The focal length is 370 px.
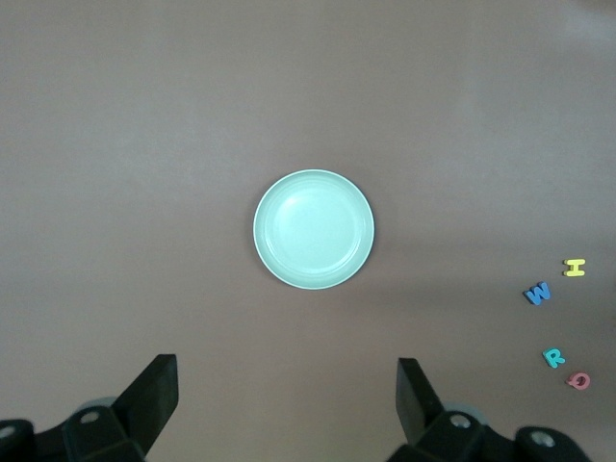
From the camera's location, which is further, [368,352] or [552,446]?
[368,352]

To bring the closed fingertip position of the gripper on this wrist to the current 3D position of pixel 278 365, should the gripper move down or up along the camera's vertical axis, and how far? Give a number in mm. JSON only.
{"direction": "down", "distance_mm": 172}

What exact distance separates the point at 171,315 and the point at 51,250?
23.3 cm

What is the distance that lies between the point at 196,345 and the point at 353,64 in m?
0.553

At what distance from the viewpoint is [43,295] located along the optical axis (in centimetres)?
64.6

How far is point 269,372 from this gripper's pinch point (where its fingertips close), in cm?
54.2

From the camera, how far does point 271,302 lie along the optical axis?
65.6 centimetres

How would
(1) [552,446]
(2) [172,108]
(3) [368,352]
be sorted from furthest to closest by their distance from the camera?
(3) [368,352], (2) [172,108], (1) [552,446]

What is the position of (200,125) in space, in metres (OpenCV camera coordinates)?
(-0.184, -0.183, 0.621)

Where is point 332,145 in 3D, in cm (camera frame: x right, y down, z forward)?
(3.6, -15.0, 62.9)

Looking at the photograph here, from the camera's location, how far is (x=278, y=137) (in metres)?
0.626

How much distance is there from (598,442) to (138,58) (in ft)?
3.511

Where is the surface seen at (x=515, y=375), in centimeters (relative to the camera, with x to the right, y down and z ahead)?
(37.6, 25.9, 68.0)

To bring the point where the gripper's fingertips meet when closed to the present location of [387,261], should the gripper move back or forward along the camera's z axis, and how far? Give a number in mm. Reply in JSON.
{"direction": "forward", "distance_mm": 488}

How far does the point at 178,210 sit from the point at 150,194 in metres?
0.053

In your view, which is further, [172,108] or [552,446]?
[172,108]

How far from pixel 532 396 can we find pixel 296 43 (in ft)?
2.476

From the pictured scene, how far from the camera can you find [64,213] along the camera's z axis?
632mm

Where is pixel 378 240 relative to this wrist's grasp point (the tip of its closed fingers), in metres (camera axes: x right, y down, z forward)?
(0.128, -0.053, 0.483)

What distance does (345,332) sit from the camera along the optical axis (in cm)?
66.4

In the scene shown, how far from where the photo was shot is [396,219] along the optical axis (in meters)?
0.644

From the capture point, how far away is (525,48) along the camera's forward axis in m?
0.619

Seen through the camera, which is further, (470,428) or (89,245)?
(89,245)

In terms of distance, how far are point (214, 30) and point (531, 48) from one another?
0.528 metres

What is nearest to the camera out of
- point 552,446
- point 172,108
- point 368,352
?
point 552,446

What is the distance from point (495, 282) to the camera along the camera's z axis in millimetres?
660

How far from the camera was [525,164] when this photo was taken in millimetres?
639
